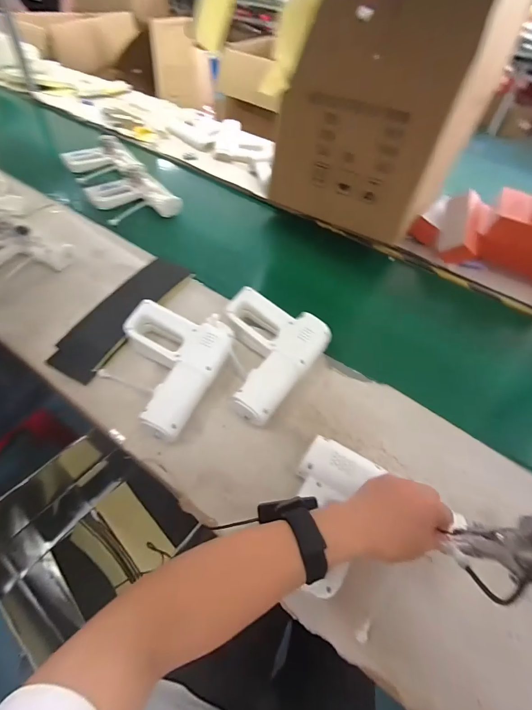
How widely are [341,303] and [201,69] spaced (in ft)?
5.551

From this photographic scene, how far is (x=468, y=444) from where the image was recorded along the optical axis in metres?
0.545

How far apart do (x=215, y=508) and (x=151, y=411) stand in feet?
0.524

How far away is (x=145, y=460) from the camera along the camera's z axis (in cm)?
50.2

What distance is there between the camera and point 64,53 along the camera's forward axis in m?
1.634

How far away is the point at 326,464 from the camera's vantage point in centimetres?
47.2

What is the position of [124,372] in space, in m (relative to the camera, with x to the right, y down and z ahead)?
(-0.244, 0.026, 0.568)

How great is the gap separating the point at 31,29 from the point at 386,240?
6.362 feet

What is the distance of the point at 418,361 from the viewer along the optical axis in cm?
81.3

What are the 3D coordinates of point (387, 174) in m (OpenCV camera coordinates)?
(0.261, -0.395, 0.719)

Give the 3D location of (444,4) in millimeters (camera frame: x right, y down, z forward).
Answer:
(309, -613, 562)

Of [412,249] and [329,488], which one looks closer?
[329,488]

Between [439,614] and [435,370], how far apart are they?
1.598ft

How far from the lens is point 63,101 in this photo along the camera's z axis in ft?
3.987

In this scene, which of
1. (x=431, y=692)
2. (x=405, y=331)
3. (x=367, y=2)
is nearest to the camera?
(x=431, y=692)

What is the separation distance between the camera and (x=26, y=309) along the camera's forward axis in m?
0.597

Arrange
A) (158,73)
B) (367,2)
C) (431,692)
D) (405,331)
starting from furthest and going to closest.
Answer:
(158,73), (405,331), (367,2), (431,692)

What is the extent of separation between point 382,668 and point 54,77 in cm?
203.1

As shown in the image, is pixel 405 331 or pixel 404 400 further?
pixel 405 331

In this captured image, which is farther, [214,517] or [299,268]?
[299,268]

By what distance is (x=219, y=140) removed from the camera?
3.637 feet

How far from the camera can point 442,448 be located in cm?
55.9

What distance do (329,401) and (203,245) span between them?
499 millimetres
